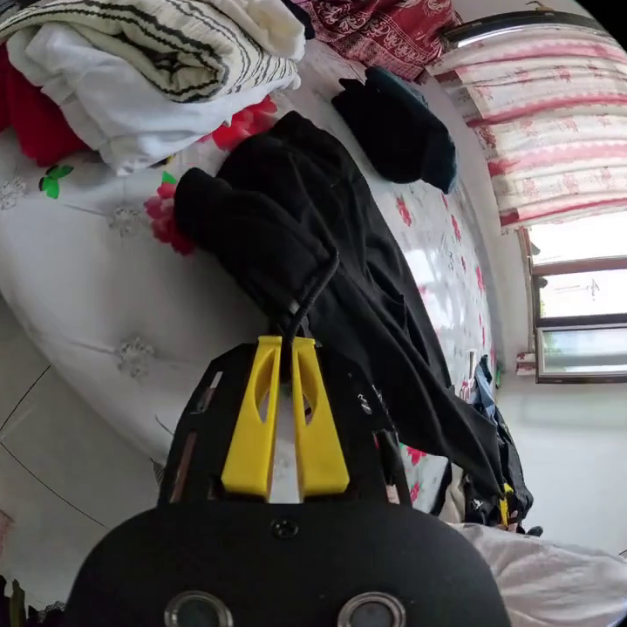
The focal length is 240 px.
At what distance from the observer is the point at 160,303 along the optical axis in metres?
0.183

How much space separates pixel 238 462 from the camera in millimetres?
60

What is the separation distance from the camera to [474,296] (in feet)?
4.027

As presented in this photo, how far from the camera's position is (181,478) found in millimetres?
52

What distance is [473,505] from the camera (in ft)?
1.921

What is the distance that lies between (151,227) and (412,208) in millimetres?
690

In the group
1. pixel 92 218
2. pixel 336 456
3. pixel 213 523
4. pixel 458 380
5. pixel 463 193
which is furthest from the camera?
pixel 463 193

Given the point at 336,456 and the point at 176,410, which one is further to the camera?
the point at 176,410

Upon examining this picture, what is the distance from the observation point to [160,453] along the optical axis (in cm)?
17.1

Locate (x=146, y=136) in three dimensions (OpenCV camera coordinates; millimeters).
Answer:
(-118, -136, 129)

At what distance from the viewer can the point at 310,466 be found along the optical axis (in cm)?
6.1

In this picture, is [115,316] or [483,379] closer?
[115,316]

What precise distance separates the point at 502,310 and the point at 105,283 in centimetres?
244.7

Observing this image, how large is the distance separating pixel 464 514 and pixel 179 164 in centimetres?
114.8

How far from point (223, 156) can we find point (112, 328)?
0.226 m

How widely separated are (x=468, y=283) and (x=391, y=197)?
2.720 ft

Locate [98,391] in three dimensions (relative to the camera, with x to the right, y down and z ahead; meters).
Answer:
(-0.172, 0.060, 0.142)

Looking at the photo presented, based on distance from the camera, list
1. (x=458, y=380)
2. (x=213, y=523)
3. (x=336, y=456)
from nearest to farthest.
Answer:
(x=213, y=523), (x=336, y=456), (x=458, y=380)

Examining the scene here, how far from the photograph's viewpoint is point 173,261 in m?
0.195

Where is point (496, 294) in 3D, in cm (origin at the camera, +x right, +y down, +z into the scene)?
(154.0, -19.1, 175.0)

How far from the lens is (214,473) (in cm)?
5.6

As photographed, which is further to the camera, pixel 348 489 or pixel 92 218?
pixel 92 218

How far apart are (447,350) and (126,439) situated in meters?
0.834
